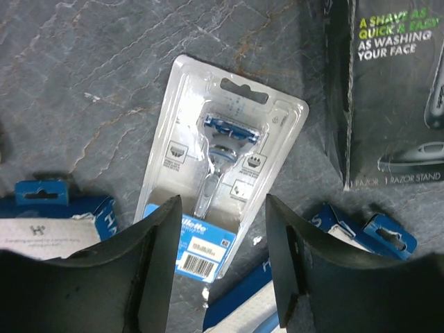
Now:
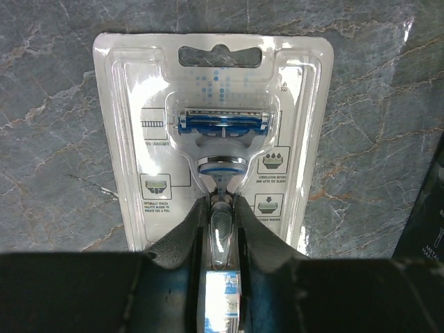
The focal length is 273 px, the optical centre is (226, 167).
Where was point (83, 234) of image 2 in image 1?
[82, 135]
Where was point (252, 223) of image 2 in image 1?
on the gripper
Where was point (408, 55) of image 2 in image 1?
out of view
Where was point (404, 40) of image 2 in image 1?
out of view
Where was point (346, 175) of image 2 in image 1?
[255, 52]
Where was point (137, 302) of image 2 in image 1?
on the gripper
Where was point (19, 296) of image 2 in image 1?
on the gripper
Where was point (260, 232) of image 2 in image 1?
on the gripper
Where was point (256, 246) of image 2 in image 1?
on the gripper
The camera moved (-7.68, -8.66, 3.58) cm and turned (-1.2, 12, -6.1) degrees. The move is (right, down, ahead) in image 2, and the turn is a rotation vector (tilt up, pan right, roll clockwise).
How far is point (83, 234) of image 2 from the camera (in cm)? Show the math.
Same point in image 1: (82, 135)
Lens distortion: small
With the camera's turn undone = (82, 135) rotated by (1.2, -12, 6.1) degrees = (3, 103)
Shift in y = 103 - 234 = -131 px
Pixels from centre = 103 - 167 = -64 px
Depth = (focal length × move down - pixels from centre × move ahead) / shift = (273 × (-8.66) - (-64) × 3.58) / (-131) = (-2364.18 - (-229.12)) / (-131) = -2135.06 / (-131) = 16.3 cm
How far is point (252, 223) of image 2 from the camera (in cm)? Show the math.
Same point in image 1: it moves with the camera, so can't triangulate
Depth ≈ 10.0 cm
